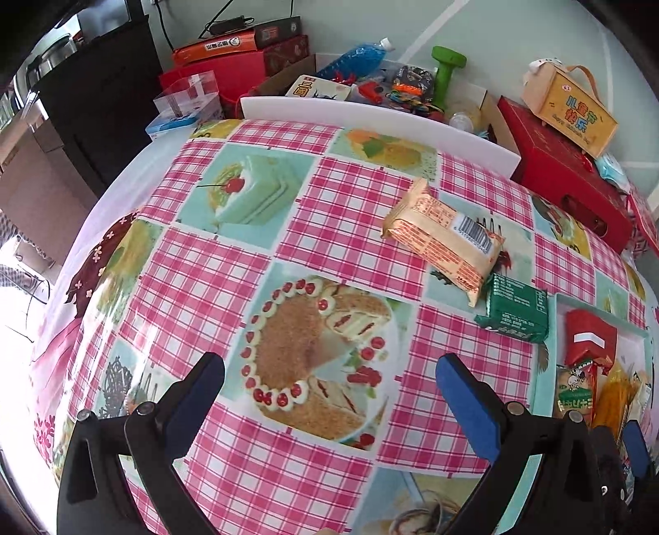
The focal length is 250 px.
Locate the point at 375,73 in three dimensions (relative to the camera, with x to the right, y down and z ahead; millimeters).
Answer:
(95, -429, 379)

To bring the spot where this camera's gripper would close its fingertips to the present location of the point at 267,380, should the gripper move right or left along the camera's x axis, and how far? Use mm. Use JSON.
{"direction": "left", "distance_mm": 43}

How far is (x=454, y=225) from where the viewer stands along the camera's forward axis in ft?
0.565

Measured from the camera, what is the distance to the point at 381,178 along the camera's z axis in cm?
23.1

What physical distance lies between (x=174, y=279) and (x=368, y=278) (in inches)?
6.75

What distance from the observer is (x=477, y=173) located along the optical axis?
23.8 centimetres

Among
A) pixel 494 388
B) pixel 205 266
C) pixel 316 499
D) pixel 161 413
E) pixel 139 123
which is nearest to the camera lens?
pixel 161 413

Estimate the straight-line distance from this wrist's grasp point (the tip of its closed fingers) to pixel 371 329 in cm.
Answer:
6.0

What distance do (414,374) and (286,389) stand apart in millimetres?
92

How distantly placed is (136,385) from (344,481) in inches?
7.26

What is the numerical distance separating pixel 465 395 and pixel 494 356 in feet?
0.409

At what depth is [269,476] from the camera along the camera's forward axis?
5.31 inches

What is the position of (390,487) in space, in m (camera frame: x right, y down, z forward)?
(0.043, 0.143, 0.131)

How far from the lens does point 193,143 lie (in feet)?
0.858

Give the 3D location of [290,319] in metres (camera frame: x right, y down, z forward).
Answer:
(-0.028, 0.027, 0.184)

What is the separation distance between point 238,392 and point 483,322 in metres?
0.191

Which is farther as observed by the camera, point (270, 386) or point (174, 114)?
point (174, 114)

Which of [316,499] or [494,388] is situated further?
[494,388]

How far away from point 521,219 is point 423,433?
0.784ft

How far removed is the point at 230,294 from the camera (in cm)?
19.2

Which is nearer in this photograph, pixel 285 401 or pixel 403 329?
pixel 285 401

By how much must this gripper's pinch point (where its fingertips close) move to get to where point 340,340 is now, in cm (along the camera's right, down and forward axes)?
(0.9, 0.7, 4.7)

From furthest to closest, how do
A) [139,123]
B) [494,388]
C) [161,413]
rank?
[139,123] → [494,388] → [161,413]

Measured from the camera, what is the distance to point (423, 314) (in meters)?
0.185

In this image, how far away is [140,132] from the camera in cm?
38.4

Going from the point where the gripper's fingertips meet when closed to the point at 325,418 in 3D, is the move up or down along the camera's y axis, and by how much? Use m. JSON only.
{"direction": "down", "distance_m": 0.057}

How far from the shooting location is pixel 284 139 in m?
0.253
